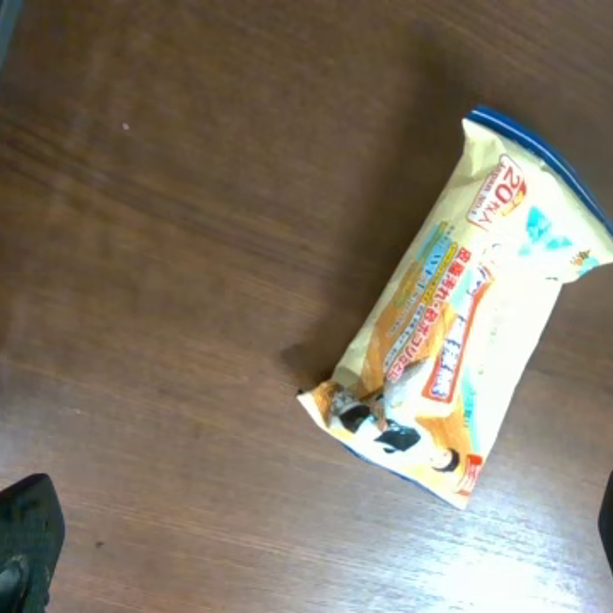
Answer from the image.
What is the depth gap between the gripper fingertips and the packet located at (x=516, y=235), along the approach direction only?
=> 223 millimetres
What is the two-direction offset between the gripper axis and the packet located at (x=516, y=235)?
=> 101 millimetres to the right, 27 millimetres down
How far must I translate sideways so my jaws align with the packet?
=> 101 millimetres to the right
